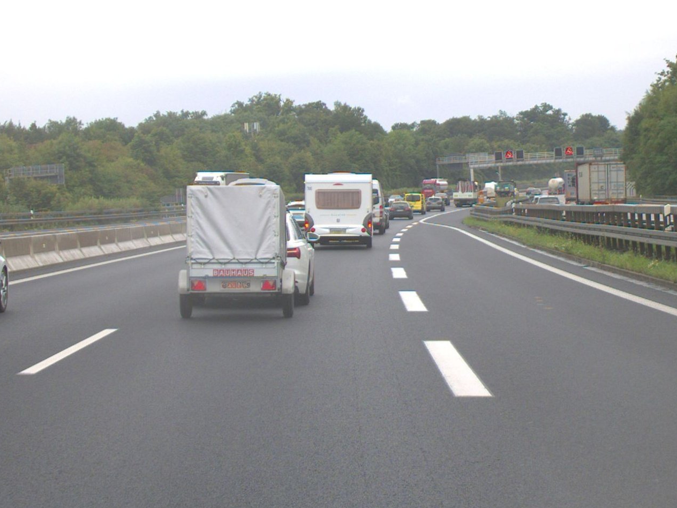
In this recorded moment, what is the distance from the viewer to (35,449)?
1154cm

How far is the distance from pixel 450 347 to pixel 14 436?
27.7ft

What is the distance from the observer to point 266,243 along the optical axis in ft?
78.2

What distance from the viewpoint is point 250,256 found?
939 inches

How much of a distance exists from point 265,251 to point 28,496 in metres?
14.3

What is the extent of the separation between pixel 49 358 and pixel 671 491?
389 inches

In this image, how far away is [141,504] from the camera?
9.36 meters

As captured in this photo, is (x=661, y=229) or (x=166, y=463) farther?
(x=661, y=229)

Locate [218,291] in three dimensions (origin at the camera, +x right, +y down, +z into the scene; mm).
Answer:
(-1566, 485, 23923)

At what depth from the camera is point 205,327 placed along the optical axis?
2299 cm

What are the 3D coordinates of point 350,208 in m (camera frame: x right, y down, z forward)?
(0.38, -1.50, 61.33)

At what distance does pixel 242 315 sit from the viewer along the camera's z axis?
938 inches

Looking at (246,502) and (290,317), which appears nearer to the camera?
(246,502)

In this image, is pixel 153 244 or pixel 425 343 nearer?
pixel 425 343

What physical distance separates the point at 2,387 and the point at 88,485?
555 cm

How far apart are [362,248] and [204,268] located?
1478 inches

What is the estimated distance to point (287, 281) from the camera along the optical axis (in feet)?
78.2

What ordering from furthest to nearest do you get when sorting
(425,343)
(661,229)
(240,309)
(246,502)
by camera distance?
(661,229) > (240,309) > (425,343) > (246,502)

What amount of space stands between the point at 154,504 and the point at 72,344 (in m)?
10.7

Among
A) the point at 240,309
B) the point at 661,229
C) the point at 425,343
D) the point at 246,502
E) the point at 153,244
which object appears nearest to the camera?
the point at 246,502

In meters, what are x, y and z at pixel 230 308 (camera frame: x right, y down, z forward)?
(-1.41, 0.71, 23.82)

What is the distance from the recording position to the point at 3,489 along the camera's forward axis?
9.85 m

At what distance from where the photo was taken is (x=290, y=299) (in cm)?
2437
